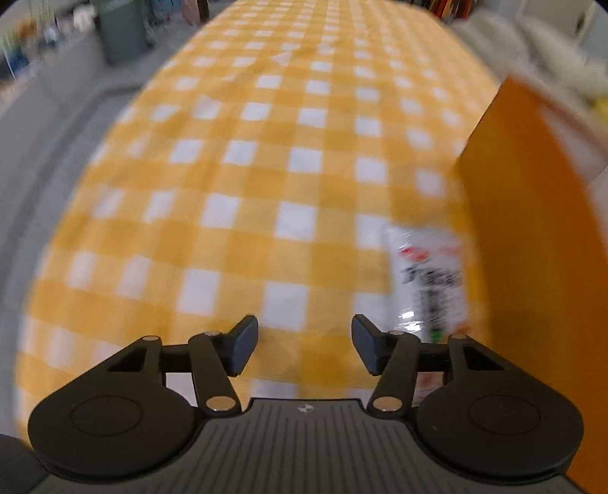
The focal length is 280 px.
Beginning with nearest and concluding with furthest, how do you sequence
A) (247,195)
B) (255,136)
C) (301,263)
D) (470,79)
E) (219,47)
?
(301,263), (247,195), (255,136), (219,47), (470,79)

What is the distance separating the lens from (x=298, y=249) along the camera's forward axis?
0.623ft

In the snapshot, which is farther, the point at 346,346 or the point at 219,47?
the point at 219,47

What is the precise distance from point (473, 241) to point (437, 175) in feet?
0.233

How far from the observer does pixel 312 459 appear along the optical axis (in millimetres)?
44

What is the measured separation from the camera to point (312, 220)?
201 millimetres

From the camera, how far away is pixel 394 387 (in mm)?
66

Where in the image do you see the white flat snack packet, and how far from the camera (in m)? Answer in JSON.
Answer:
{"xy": [429, 281], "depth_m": 0.178}

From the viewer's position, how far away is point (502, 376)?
6.1 centimetres

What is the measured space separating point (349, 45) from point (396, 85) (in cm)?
13.1

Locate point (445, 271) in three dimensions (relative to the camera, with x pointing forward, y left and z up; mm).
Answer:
(183, -99, -13)

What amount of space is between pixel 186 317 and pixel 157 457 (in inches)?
5.16

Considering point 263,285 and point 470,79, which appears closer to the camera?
point 263,285

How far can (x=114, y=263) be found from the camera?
17.1 cm

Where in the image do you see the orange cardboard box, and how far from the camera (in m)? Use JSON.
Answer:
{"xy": [532, 247], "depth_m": 0.137}

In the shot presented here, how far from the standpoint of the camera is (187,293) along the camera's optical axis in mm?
168

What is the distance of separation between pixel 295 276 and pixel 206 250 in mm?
62

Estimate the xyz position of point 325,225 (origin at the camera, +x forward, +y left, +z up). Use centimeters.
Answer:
(20.0, -1.4, 2.0)

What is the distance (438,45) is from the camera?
437 millimetres
